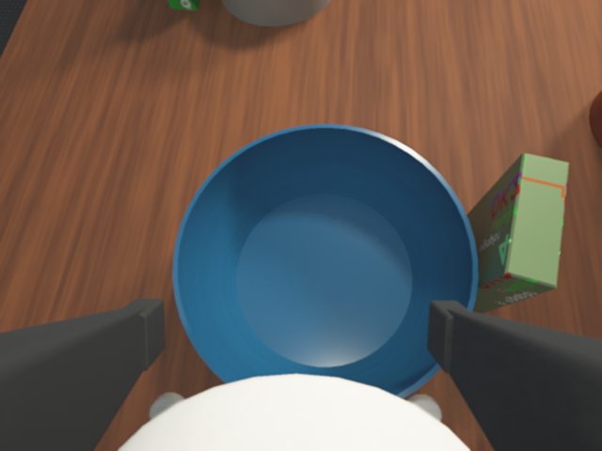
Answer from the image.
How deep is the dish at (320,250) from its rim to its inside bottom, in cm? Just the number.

4.4

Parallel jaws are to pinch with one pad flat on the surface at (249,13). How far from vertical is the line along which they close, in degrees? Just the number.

90

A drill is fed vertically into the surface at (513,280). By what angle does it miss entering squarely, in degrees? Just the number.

88

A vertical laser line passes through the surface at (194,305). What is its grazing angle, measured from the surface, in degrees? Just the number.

12

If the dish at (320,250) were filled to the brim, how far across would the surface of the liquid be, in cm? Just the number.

12.9

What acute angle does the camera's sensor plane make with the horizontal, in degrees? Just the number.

21

